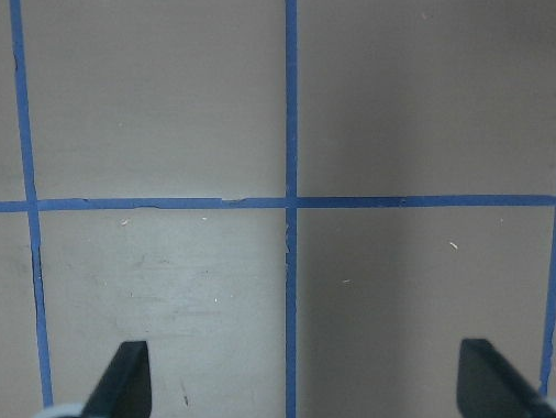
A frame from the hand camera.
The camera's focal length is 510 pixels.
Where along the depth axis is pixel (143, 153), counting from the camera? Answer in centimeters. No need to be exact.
46
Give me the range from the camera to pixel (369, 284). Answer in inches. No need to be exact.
19
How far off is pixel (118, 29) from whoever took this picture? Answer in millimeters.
447
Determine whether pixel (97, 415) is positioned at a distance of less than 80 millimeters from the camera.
no
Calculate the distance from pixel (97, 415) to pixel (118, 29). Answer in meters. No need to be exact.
0.41
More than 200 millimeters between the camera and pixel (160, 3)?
yes
